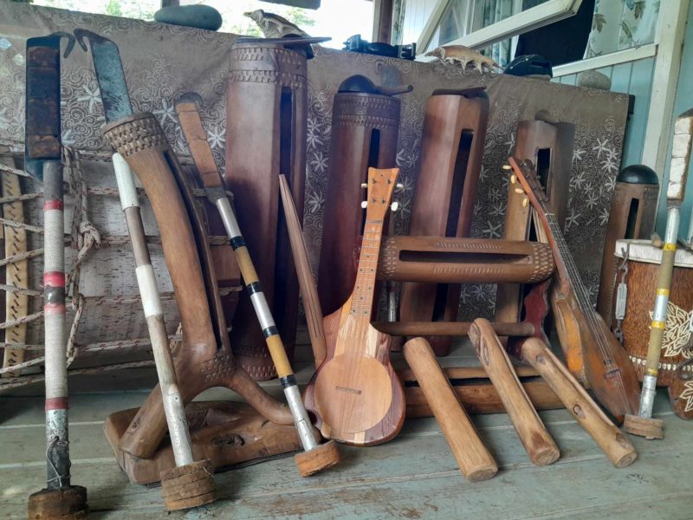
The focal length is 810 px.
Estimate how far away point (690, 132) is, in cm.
208.7
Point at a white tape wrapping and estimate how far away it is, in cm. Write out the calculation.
Pixel: (125, 182)
Endpoints: (117, 153), (131, 207)
Size in the image = sqrt((131 - 117)^2 + (207 - 153)^2) = 56 px
Physical size: about 12.5 cm
Distance = focal length * physical size / size in the image = 810 * 12.5 / 56 = 180.8 cm
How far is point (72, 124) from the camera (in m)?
2.379
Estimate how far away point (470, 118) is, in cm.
244.7
